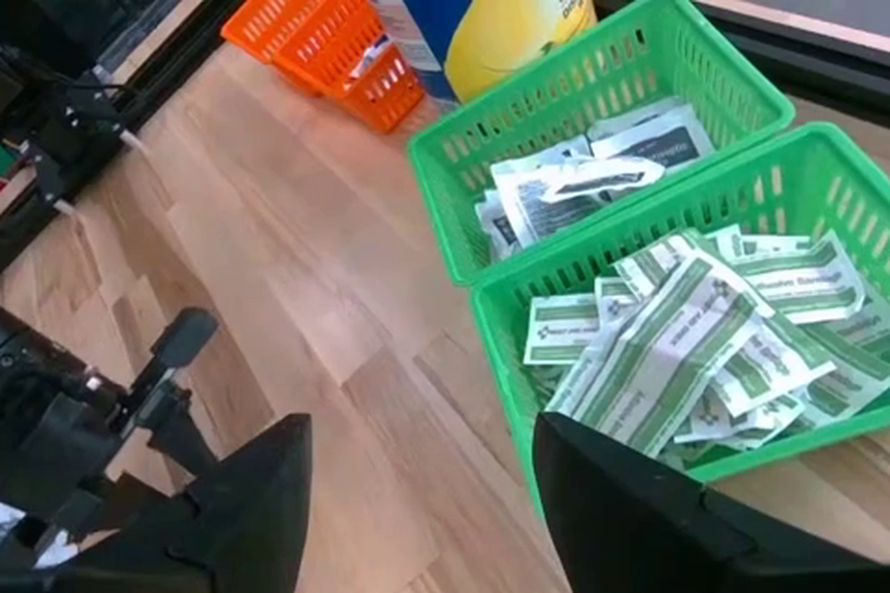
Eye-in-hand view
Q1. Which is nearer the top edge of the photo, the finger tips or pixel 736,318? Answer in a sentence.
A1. Pixel 736,318 is nearer the top of the photo than the finger tips.

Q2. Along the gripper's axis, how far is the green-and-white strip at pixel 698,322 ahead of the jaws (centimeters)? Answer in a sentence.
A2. Only counting the approach direction, the green-and-white strip at pixel 698,322 is forward of the fingertip plane by 10.0 centimeters.

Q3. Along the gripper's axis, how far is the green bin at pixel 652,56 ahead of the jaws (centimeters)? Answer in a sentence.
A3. Only counting the approach direction, the green bin at pixel 652,56 is forward of the fingertip plane by 24.9 centimeters.

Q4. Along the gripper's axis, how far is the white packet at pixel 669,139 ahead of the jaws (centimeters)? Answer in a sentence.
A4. Only counting the approach direction, the white packet at pixel 669,139 is forward of the fingertip plane by 21.3 centimeters.

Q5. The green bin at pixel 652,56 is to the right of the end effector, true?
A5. yes

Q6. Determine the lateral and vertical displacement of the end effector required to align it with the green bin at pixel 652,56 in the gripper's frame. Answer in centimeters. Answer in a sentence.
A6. The sideways and vertical offset from the gripper's axis to the green bin at pixel 652,56 is 13.6 centimeters right and 8.1 centimeters up.

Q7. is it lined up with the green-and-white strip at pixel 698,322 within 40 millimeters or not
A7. no

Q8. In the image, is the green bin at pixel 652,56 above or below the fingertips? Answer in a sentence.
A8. The green bin at pixel 652,56 appears above the fingertips in the image.

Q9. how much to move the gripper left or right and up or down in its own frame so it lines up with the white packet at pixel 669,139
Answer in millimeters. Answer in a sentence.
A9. In the tool frame, pointing the fingers straight at the white packet at pixel 669,139 calls for a shift of 135 millimeters right and 41 millimeters up.

